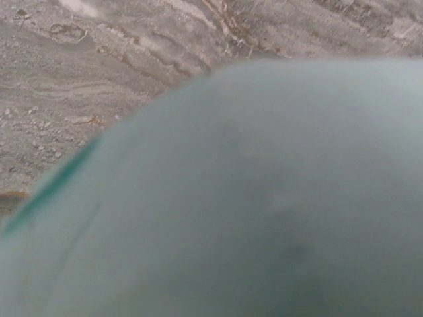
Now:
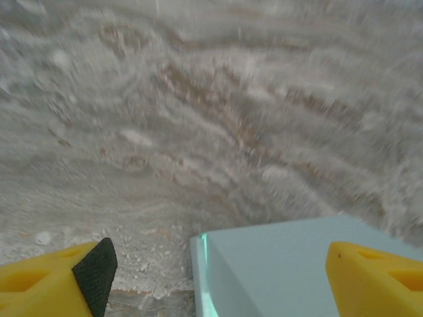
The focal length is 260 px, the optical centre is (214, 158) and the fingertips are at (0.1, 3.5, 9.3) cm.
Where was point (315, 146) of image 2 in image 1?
[329, 46]
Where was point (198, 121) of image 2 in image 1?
out of view
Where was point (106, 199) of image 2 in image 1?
[18, 70]
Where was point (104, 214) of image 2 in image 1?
[12, 90]
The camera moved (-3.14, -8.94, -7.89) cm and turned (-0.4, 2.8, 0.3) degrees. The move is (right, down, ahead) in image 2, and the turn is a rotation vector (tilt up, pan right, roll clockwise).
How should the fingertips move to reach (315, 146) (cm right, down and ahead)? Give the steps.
In image 1: (329, 46)
Lens distortion: small
With the camera's turn undone = (329, 46) rotated by (0.4, -2.8, -0.3) degrees = (314, 46)
Disparity in y = 46 - 146 = -100 px
Pixels from centre = 46 - 158 = -112 px
Depth = (focal length * move down - pixels from centre * move ahead) / disparity = (260 * (-8.94) - (-112) * (-7.89)) / (-100) = (-2324.4 - 883.68) / (-100) = -3208.08 / (-100) = 32.1 cm
Right of the camera = (x - centre x) * depth / focal length = (315 - 214) * 32.1 / 260 = 12.5 cm
Down from the camera = (y - centre y) * depth / focal length = (146 - 158) * 32.1 / 260 = -1.5 cm
From the fingertips = (right, down, depth) - fingertips = (12.5, -1.5, 32.1) - (0.1, 3.5, 9.3) = (12.4, -5.0, 22.8) cm
Would closing now pinch that exact spot? no
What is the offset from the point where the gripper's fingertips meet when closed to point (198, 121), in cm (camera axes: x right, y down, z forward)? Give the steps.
In image 1: out of view, so can't triangulate
Estimated depth: about 28.0 cm
Right of the camera = (x - centre x) * depth / focal length = (198 - 214) * 28.0 / 260 = -1.7 cm
Down from the camera = (y - centre y) * depth / focal length = (121 - 158) * 28.0 / 260 = -4.0 cm
From the fingertips = (right, down, depth) - fingertips = (-1.7, -4.0, 28.0) - (0.1, 3.5, 9.3) = (-1.8, -7.5, 18.7) cm
Would closing now pinch that exact spot? no
